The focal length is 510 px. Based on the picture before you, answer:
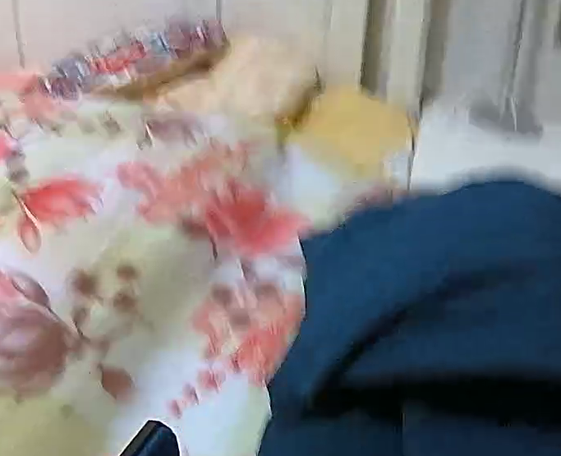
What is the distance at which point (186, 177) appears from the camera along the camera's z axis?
1.207ft

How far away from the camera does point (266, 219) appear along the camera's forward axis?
37.2 centimetres

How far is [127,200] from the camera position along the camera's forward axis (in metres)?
0.33

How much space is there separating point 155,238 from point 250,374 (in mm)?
111

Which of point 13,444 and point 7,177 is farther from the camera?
point 7,177

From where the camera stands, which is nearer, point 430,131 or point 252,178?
point 252,178

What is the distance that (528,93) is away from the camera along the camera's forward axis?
3.128 ft

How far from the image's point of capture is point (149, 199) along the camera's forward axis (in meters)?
0.34

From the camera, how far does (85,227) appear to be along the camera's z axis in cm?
30.7

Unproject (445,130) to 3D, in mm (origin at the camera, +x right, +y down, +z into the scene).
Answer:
(298, -186, 894)

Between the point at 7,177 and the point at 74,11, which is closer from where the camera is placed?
the point at 7,177

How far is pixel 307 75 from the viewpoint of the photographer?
99.8 centimetres

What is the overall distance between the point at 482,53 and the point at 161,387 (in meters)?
0.95

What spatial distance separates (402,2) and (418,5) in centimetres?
3.0

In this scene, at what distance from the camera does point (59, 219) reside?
306 millimetres

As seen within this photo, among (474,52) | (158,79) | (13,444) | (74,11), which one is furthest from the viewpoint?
(74,11)

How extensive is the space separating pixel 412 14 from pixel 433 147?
0.940 feet

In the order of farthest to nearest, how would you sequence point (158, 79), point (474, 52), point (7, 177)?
point (474, 52) > point (158, 79) > point (7, 177)

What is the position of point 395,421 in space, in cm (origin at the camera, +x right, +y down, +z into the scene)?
(4.9, 8.4, 20.6)

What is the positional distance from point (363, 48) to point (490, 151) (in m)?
0.35

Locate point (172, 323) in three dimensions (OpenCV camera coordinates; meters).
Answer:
(-0.062, 0.052, 0.280)

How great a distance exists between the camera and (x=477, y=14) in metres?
0.91

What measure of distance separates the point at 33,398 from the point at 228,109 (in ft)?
2.09
